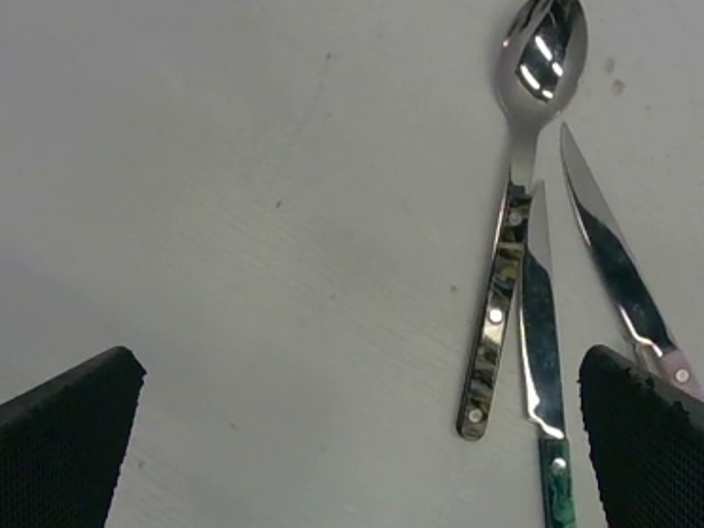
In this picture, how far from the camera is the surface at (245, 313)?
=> 33.2cm
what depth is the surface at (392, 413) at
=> 33.1cm
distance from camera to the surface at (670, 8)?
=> 36.9cm
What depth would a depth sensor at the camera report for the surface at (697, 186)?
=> 35.7cm
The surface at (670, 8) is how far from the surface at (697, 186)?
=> 9.3cm
